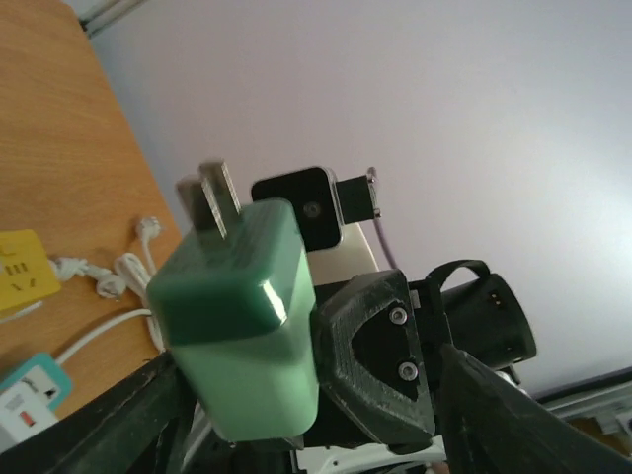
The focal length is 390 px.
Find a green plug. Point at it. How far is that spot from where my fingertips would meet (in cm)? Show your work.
Where the fingertips would meet: pixel (315, 370), depth ≈ 9.5 cm
Green plug: pixel (231, 296), depth ≈ 7.1 cm
Forward = object depth − fingertip depth = 7.1 − 9.5 = -2.4 cm
Right of the fingertips ≈ -1.5 cm
Down from the fingertips ≈ -2.2 cm
Distance = √(forward² + right² + down²) = √((-2.4)² + (-1.5)² + (-2.2)²) = 3.6 cm
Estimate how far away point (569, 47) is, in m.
0.617
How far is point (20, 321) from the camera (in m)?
0.376
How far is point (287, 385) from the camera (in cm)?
8.2
